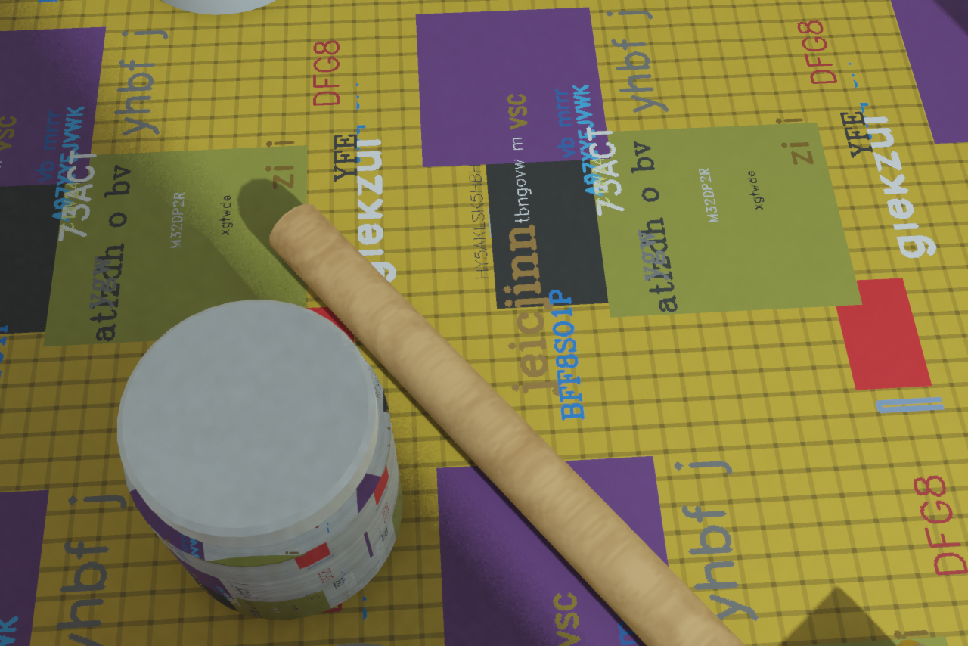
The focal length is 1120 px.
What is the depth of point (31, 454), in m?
0.431
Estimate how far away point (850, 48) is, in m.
0.530
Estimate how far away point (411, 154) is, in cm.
49.8
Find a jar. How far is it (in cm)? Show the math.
Location: (263, 457)
Edge pixels: (126, 482), (393, 438)
Apparent size = sqrt((393 - 126)^2 + (482 - 438)^2) = 271 px
True size ≈ 8.1 cm
Distance from the camera = focal length * true size / apparent size = 1120 * 8.1 / 271 = 33.5 cm
